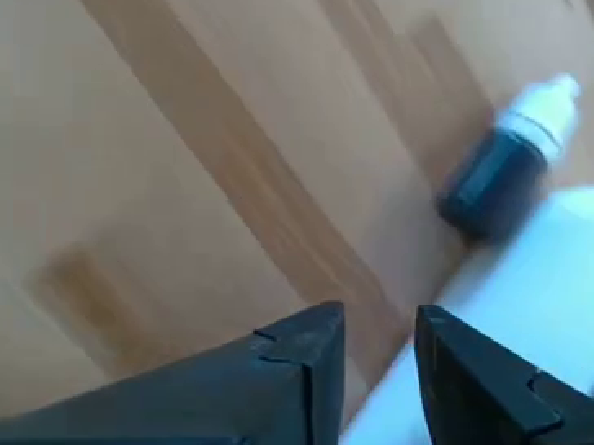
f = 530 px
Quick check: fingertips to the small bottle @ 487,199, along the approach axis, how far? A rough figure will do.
Around 3cm to go.
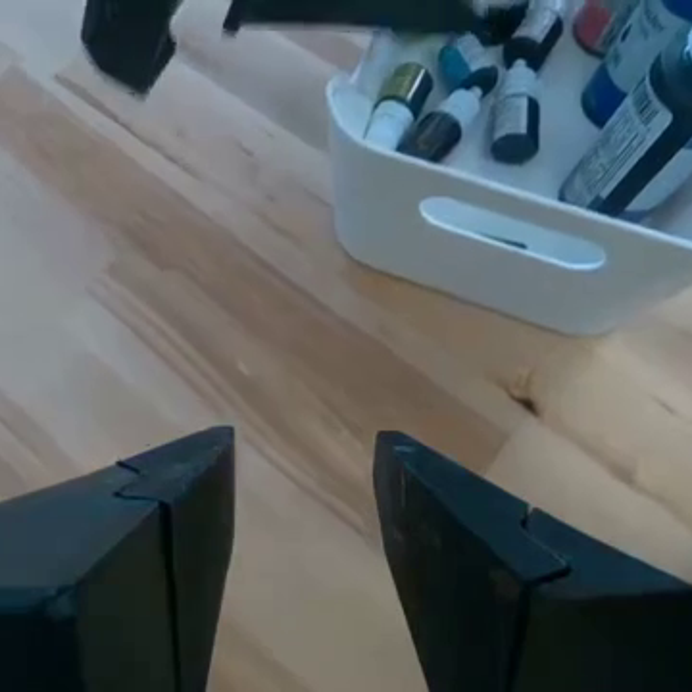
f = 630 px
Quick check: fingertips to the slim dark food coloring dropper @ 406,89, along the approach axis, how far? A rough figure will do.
Around 19cm to go.
